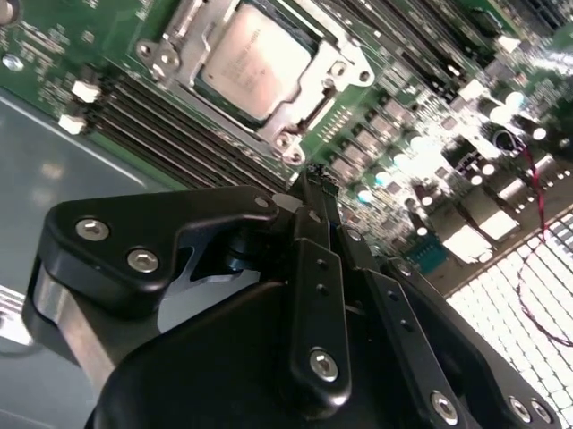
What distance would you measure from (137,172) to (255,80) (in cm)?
9.0

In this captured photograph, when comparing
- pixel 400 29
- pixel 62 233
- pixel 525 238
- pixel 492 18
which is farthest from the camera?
pixel 525 238

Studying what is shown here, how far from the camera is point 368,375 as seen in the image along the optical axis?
0.073 metres

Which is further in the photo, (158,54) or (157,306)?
(158,54)

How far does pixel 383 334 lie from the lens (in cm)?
7.9

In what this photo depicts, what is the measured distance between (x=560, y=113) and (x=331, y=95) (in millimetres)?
122

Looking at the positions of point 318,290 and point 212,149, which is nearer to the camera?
point 318,290

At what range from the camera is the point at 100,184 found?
0.672 ft

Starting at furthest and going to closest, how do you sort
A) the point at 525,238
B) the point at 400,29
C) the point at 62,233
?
the point at 525,238, the point at 400,29, the point at 62,233

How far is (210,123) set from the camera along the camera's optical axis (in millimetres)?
192

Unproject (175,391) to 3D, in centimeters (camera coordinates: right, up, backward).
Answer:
(-1.7, -2.8, -5.5)

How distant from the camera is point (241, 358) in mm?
66

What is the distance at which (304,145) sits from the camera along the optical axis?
19.9 centimetres

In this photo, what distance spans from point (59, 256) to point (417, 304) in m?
0.093

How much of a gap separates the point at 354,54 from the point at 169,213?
128mm

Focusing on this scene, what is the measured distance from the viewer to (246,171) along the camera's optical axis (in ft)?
0.676

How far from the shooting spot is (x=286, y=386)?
61 millimetres

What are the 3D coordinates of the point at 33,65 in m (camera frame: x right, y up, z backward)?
(-0.129, 0.076, -0.180)

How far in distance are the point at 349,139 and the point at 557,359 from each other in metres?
0.137

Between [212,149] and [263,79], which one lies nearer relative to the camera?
[263,79]

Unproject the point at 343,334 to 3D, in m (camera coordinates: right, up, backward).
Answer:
(0.012, -0.025, -0.072)

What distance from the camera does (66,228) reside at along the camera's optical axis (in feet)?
0.230
